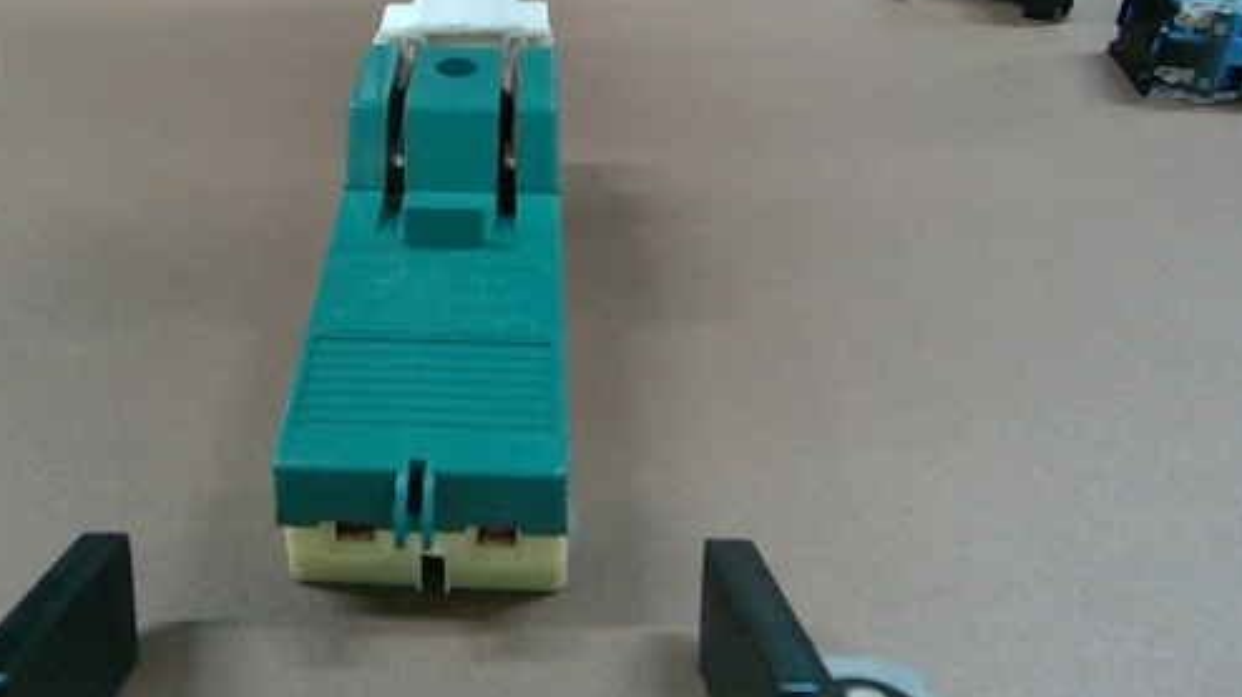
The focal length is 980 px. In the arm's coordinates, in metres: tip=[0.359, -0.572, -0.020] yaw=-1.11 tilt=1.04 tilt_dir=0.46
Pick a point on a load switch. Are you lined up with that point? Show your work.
Load switch: at (428, 308)
Where the gripper would land, going straight down: (416, 598)
Offset right in the image ~ 0.003 m
Offset up in the image ~ 0.029 m
Image right, in the arm's axes = (cos(yaw), sin(yaw)) = (cos(-1.11), sin(-1.11)) = (0.445, -0.896)
Image up, in the arm's axes = (-sin(yaw), cos(yaw)) = (0.896, 0.445)
Move = offset right * image right + offset up * image up = 0.003 * (0.445, -0.896) + 0.029 * (0.896, 0.445) = (0.027, 0.010) m
New position = tip + move = (0.359, -0.572) + (0.027, 0.010) = (0.386, -0.562) m
Distance to move = sqrt(0.027**2 + 0.010**2) = 0.029 m
Lined up (within 0.02 m)? 0.029 >= 0.02, so no
